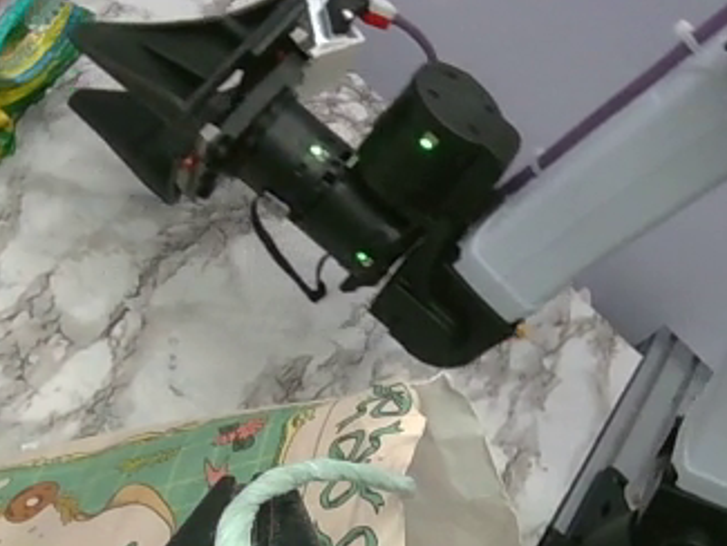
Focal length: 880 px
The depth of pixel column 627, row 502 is 66.9 cm.
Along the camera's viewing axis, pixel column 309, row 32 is 51.0 cm out.
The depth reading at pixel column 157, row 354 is 53.5 cm.
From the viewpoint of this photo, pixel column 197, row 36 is 48.7 cm away.
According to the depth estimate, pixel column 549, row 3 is 77.3 cm from the camera.
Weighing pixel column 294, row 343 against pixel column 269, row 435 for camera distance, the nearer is pixel column 269, row 435.
